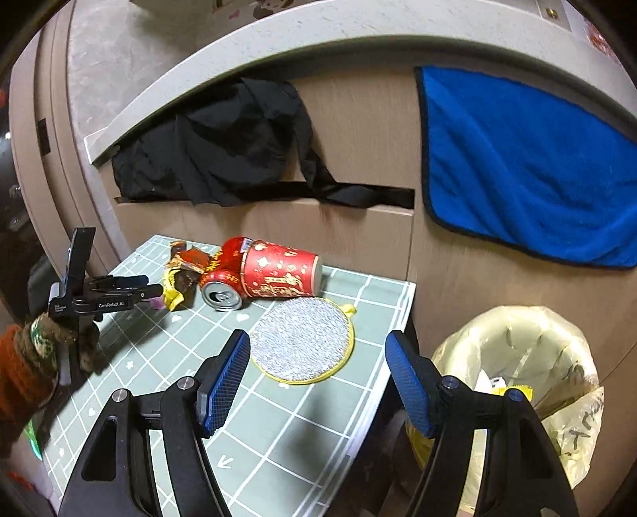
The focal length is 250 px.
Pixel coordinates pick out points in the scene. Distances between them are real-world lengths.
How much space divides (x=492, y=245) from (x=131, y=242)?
99.8 cm

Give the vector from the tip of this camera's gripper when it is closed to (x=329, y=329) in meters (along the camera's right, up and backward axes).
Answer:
(0.012, -0.026, -0.118)

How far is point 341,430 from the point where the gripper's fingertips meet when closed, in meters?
0.110

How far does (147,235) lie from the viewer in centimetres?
58.8

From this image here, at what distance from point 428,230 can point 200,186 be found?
0.313 m

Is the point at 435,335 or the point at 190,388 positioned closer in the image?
the point at 190,388

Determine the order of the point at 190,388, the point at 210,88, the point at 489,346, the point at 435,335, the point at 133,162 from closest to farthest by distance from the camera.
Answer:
1. the point at 190,388
2. the point at 489,346
3. the point at 210,88
4. the point at 435,335
5. the point at 133,162

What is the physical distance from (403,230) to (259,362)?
21.2 cm

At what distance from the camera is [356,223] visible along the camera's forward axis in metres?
0.290

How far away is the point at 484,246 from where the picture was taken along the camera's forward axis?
8.93 inches

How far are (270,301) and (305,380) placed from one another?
125 millimetres

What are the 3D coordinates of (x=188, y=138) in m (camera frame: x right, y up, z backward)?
(-0.197, 0.201, -0.300)

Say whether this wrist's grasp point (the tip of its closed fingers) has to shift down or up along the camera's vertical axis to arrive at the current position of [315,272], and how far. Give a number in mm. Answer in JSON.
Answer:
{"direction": "up", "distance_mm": 33}

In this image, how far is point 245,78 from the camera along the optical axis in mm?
213

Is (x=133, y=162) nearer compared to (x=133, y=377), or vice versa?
(x=133, y=377)

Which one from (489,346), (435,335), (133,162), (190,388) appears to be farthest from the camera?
(133,162)

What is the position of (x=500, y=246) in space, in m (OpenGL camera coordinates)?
(0.205, 0.026, -0.216)

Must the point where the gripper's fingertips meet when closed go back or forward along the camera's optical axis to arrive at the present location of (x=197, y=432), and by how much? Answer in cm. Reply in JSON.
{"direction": "back", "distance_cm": 7.4}

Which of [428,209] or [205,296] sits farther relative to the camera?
[205,296]

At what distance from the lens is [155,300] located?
0.323m

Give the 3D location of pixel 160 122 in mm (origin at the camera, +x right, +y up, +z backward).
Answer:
(-279, 263, -312)

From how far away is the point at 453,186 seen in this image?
200mm

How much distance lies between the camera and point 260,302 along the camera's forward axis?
0.309m

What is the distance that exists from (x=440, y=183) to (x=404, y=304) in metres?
0.141

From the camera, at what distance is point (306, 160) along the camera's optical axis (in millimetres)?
242

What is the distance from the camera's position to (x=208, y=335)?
27.2 cm

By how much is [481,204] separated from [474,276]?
0.318ft
